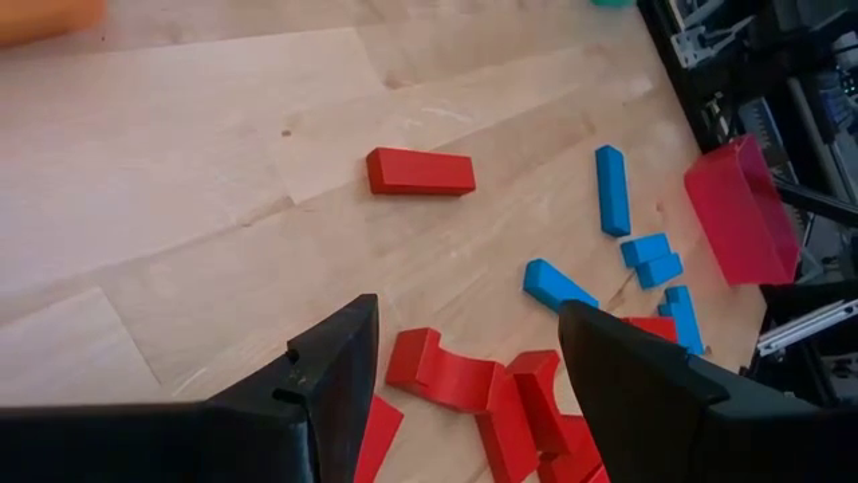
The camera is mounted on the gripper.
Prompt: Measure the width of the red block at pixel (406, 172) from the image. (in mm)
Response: 27 millimetres.

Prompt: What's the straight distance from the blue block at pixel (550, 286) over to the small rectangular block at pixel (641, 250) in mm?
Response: 160 millimetres.

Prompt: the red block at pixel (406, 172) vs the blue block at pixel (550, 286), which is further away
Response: The blue block.

